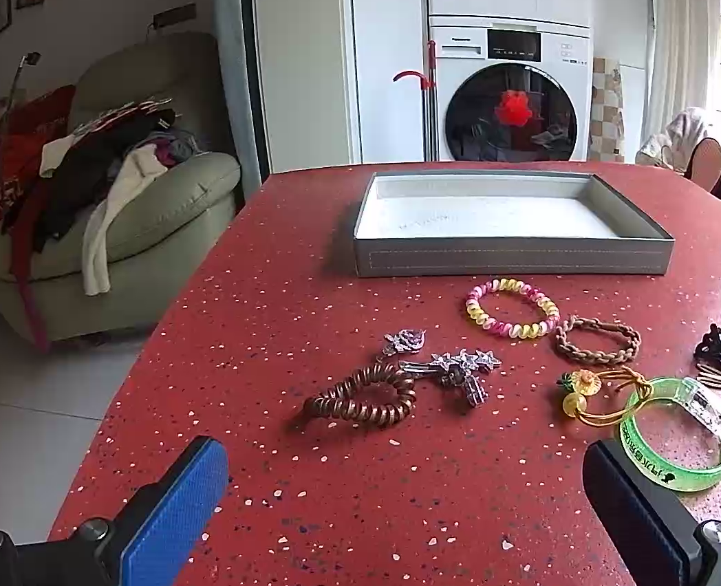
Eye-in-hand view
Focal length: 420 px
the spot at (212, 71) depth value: 1.410 metres
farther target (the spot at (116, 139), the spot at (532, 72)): the spot at (532, 72)
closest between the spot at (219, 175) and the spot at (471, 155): the spot at (219, 175)
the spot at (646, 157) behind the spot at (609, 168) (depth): 0.415 metres
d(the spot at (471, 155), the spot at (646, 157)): 0.628 metres
